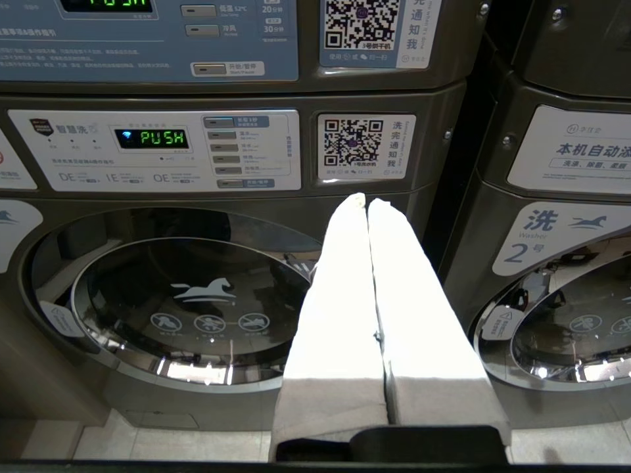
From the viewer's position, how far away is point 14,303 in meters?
0.72

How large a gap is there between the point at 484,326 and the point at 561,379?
29.9 cm

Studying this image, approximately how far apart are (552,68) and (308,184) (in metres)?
0.27

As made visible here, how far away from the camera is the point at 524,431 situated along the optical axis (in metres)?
1.15

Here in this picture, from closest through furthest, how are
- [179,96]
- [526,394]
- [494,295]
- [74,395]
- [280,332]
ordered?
[179,96]
[494,295]
[280,332]
[526,394]
[74,395]

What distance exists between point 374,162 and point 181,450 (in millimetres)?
1010

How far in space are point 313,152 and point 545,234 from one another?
1.092ft

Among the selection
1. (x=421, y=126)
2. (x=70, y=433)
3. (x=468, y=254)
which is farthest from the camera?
(x=70, y=433)

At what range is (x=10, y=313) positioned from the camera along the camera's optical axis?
782 mm

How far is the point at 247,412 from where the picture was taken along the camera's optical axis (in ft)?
3.42

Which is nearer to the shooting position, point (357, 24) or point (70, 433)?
point (357, 24)

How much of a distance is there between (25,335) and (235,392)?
0.42m

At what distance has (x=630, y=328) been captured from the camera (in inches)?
29.82

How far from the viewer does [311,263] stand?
621mm

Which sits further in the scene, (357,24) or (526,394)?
(526,394)

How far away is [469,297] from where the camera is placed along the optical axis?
0.69m

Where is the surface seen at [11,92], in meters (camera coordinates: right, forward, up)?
(-0.287, 0.413, 0.136)

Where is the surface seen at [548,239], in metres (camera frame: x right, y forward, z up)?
(0.314, 0.568, -0.004)

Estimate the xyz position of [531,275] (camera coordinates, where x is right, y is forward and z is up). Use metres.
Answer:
(0.325, 0.635, -0.059)

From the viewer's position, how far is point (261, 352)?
83.7 cm

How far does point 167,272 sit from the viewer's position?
65.7 cm

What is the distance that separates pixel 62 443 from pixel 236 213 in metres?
0.98

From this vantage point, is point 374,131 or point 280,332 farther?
point 280,332
